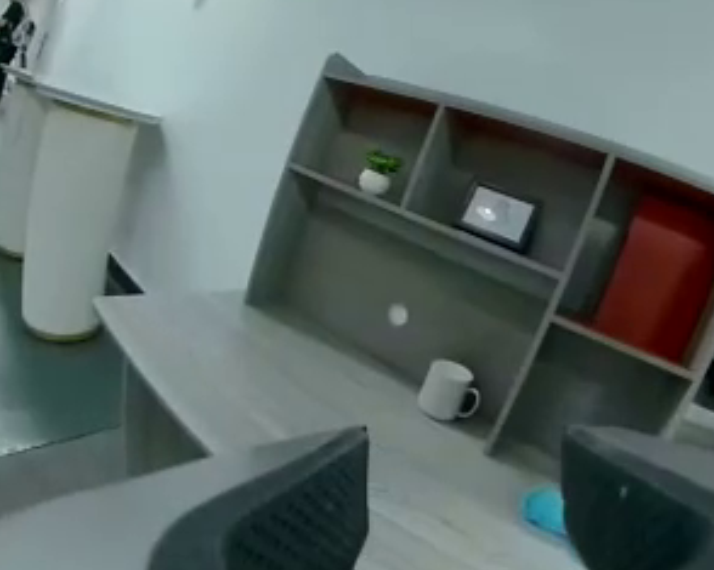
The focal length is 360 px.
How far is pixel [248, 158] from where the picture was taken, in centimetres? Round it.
112cm.
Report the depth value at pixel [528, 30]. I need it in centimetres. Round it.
62cm.
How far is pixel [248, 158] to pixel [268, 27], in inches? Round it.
18in.
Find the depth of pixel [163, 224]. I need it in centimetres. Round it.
141cm.
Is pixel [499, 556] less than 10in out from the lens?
No.
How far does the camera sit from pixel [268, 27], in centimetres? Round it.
108cm.
